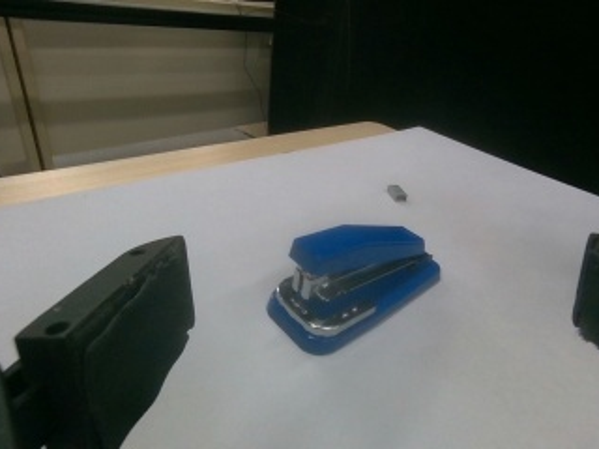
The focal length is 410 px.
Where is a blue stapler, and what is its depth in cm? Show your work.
Location: (365, 266)
Edge pixels: (277, 323), (407, 231)
Apparent span = sqrt((407 - 277)**2 + (323 - 231)**2) = 159 px
Actual span ~ 11.2 cm
Distance from the camera = focal length * actual span / apparent span = 410 * 11.2 / 159 = 28.9 cm
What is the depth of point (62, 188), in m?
0.390
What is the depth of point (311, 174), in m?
0.454
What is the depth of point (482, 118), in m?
0.925
